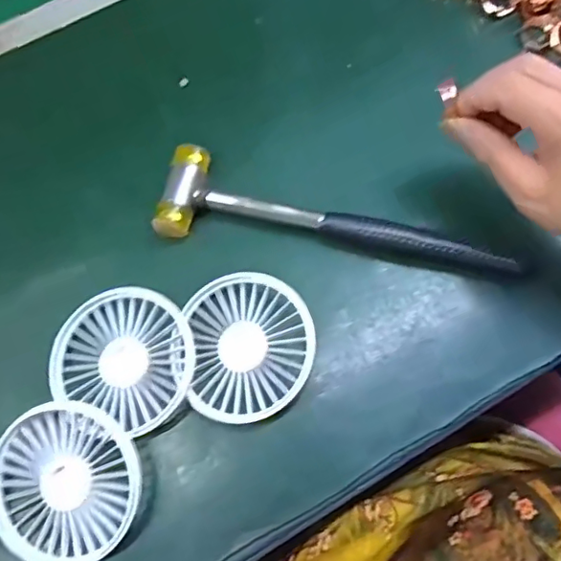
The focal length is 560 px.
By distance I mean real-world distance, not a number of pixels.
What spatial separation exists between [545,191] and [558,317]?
0.104 meters

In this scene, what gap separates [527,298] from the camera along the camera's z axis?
1.210ft

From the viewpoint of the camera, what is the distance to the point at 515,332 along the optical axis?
36.4 centimetres

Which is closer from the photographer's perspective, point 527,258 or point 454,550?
point 454,550

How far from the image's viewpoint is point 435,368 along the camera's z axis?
35.1 cm

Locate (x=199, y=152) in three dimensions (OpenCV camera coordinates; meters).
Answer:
(-0.054, -0.086, 0.377)

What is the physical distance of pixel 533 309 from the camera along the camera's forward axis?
0.368m

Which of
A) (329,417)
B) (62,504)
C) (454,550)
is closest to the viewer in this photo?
(454,550)

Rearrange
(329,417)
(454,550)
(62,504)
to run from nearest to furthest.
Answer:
1. (454,550)
2. (62,504)
3. (329,417)

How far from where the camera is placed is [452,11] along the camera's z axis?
44.5 cm

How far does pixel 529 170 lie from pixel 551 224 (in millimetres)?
32

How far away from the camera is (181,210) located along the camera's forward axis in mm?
368

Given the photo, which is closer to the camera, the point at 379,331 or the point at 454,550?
the point at 454,550

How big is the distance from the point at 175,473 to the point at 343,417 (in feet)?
0.352

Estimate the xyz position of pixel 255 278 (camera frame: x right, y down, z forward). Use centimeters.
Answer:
(-1.6, -0.2, 35.6)

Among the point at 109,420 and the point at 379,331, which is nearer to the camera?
the point at 109,420

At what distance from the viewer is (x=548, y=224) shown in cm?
31.0

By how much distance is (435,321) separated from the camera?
0.360m

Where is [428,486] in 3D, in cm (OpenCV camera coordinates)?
(8.9, 12.4, 33.8)

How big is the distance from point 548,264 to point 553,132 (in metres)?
0.111

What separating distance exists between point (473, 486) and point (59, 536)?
234 millimetres

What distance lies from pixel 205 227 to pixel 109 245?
6.8cm

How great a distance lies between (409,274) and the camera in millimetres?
372
